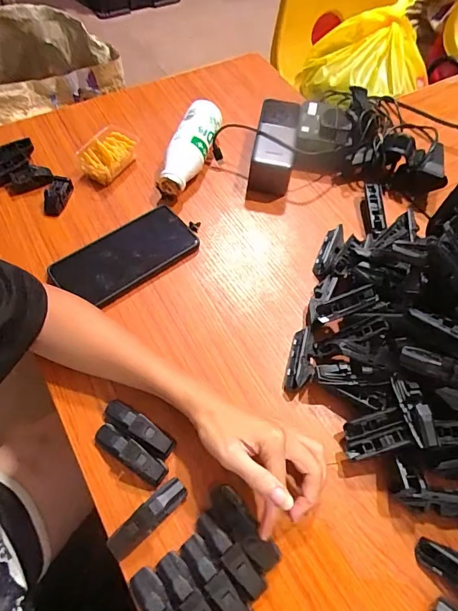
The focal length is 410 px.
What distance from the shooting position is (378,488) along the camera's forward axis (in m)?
0.374

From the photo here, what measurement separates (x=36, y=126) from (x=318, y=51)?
701mm

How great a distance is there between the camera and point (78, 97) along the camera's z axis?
65.1cm

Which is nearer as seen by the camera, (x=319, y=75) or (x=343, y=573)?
(x=343, y=573)

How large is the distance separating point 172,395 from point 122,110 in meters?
0.468

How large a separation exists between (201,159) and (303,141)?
0.140 m

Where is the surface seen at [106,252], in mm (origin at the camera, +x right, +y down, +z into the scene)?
(-142, -62, 475)

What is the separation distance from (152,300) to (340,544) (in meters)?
0.300

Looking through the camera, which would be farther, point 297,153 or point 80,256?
point 297,153

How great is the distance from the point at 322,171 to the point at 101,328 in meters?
0.369

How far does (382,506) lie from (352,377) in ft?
0.381

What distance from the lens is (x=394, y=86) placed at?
0.826m

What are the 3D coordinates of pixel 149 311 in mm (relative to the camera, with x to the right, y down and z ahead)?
(-89, 6, 455)

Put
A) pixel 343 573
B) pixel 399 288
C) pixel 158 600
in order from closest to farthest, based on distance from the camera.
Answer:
1. pixel 158 600
2. pixel 343 573
3. pixel 399 288

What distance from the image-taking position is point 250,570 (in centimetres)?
32.2

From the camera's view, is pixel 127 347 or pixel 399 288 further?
pixel 399 288

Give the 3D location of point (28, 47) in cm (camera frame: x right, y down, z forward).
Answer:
(-33.6, -43.1, 68.3)

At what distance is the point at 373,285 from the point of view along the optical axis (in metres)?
0.441

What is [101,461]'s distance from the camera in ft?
1.218

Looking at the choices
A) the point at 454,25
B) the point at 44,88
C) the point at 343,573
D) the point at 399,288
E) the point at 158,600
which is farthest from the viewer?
the point at 454,25

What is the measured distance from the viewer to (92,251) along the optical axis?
47.8 cm

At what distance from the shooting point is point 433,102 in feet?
2.225

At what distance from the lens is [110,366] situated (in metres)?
0.385
